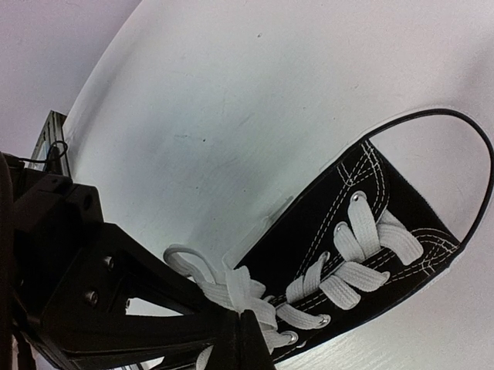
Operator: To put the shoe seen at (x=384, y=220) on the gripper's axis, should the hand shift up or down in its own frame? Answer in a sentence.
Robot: To aim directly at the shoe seen at (x=384, y=220), the end effector must shift, in its own frame, up.
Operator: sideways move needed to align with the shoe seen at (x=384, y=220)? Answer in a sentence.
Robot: Measured left/right from the fingertips, the shoe seen at (x=384, y=220) sits 6.3 centimeters right.
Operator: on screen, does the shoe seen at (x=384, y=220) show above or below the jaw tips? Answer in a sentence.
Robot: In the 2D image, the shoe seen at (x=384, y=220) is above the jaw tips.
